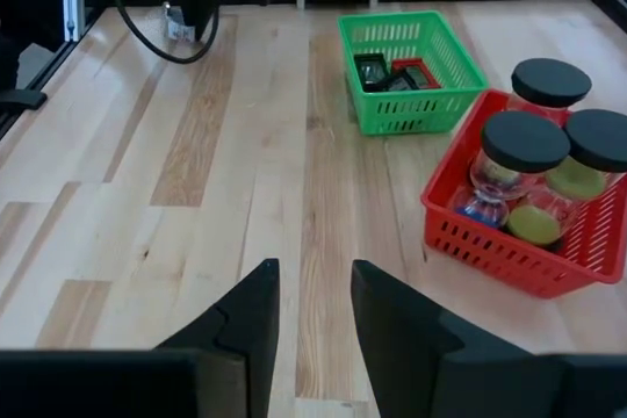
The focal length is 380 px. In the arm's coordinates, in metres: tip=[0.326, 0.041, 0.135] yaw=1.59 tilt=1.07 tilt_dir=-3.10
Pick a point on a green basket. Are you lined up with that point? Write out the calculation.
Green basket: pixel (410, 72)
Going straight down, the gripper lands at: (307, 408)
Error right in the image ≈ 0.128 m
Error up in the image ≈ 0.329 m
Image right, in the arm's axes = (cos(yaw), sin(yaw)) = (cos(1.59), sin(1.59)) = (-0.019, 1.000)
Image up, in the arm's axes = (-sin(yaw), cos(yaw)) = (-1.000, -0.019)
Move = error right × image right + error up × image up = 0.128 × (-0.019, 1.000) + 0.329 × (-1.000, -0.019) = (-0.331, 0.122) m
Target = tip + move = (0.326, 0.041) + (-0.331, 0.122) = (-0.005, 0.163) m
Length of the move = √((-0.331)² + 0.122²) = 0.353 m
Lined up (within 0.02 m)? 0.353 ≥ 0.02, so no
